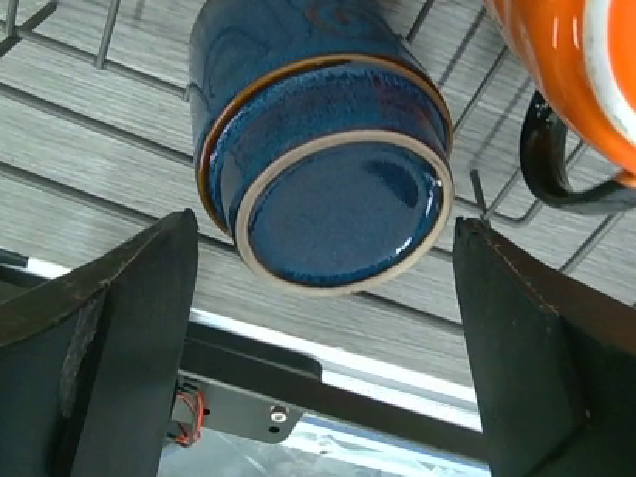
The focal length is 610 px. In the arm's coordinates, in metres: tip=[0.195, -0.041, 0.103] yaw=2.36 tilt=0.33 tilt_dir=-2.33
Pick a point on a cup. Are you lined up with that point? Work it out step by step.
Cup: pixel (324, 129)
Spot straight below the gripper: (324, 229)
Offset right in the picture ~ 0.000 m
Offset up in the picture ~ 0.034 m
Picture right, in the arm's axes = (cos(yaw), sin(yaw)) = (cos(2.36), sin(2.36)) = (-0.710, 0.704)
Picture up, in the arm's axes = (-sin(yaw), cos(yaw)) = (-0.704, -0.710)
Move = offset right * picture right + offset up * picture up = 0.000 * (-0.710, 0.704) + 0.034 * (-0.704, -0.710) = (-0.024, -0.024) m
Target = tip + move = (0.195, -0.041) + (-0.024, -0.024) = (0.171, -0.065) m
Length of the move = sqrt((-0.024)**2 + (-0.024)**2) = 0.034 m
Lined up (within 0.02 m)? 0.034 >= 0.02, so no
